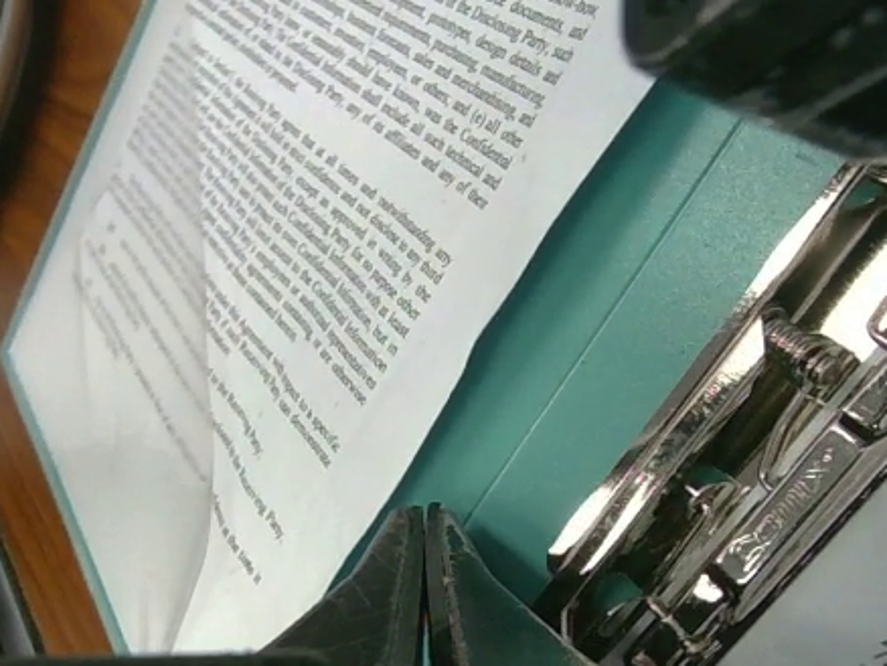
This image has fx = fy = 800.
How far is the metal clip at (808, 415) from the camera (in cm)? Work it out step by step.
Real span ≈ 3.1 cm
Endpoints: (716, 339), (883, 476)
Apparent span = √((883 − 716)² + (476 − 339)²) = 216 px
Distance from the camera = focal length × real span / apparent span = 800 × 3.1 / 216 = 11.5 cm
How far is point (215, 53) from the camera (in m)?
0.241
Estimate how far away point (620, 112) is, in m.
0.141
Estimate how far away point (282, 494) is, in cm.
18.9
